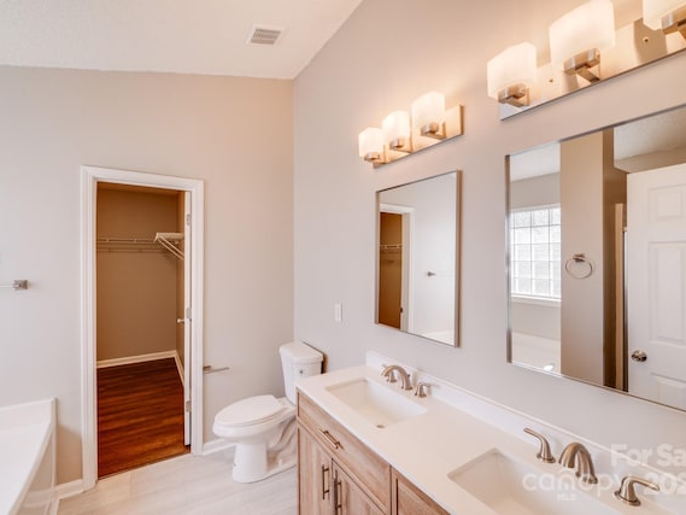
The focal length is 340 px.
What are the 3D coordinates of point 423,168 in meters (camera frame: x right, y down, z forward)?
(0.39, -0.43, 1.61)

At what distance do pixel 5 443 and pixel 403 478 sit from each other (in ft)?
7.23

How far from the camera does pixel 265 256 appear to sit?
9.29 ft

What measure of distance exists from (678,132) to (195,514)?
109 inches

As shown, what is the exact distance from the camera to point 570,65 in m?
0.96

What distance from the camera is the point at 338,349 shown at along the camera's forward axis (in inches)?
89.7

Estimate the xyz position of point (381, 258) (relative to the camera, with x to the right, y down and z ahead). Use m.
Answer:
(0.22, 0.01, 1.90)

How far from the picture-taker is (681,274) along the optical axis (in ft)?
2.80

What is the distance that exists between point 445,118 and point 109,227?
4609mm

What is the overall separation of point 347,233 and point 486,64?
3.89 feet

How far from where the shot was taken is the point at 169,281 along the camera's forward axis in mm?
4873

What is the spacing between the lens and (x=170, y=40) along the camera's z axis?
210cm

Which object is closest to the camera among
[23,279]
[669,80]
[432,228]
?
[669,80]

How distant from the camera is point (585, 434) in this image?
3.32 ft

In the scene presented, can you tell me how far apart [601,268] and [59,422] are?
297 cm

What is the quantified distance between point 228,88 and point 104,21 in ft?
3.01

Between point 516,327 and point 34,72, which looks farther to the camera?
point 34,72

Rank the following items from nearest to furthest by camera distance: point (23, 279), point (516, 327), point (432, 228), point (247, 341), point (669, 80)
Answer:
point (669, 80) → point (516, 327) → point (432, 228) → point (23, 279) → point (247, 341)

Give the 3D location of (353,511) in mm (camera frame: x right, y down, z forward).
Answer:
(44, 988, 1312)

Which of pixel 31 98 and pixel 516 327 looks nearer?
pixel 516 327

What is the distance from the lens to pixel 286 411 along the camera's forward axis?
2.39 metres

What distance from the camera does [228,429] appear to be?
2.17 m

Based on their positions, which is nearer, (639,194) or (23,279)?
(639,194)
